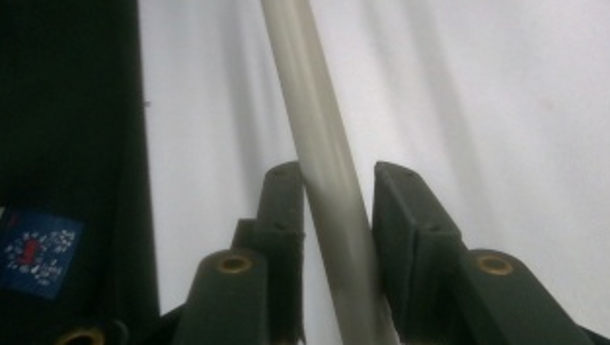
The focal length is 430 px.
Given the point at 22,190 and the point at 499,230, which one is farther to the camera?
the point at 22,190

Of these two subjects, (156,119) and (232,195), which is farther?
(156,119)

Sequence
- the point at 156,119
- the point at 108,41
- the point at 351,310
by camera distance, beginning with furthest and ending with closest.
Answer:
the point at 108,41, the point at 156,119, the point at 351,310

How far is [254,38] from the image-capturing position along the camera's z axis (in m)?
0.235

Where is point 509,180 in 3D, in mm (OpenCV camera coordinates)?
(92, 4, 192)

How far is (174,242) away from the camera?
207 millimetres

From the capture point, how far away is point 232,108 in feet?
0.735

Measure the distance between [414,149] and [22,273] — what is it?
0.738ft

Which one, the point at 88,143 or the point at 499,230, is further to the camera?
the point at 88,143

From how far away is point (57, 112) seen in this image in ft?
0.841

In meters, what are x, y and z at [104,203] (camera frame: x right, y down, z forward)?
(-0.122, 0.019, 0.255)

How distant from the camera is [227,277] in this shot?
68mm

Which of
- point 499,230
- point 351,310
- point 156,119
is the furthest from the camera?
point 156,119

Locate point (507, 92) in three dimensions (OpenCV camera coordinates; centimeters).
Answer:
(9.7, -3.8, 20.4)

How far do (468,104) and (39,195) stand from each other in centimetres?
24.0

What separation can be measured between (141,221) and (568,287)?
0.219 metres

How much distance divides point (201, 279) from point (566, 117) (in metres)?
0.193

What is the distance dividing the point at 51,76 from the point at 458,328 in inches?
11.03

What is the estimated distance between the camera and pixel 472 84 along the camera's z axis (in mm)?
208

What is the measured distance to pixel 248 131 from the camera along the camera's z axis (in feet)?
0.718

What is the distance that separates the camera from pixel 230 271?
70 millimetres

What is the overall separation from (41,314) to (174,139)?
0.420ft

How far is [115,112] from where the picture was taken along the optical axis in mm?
268
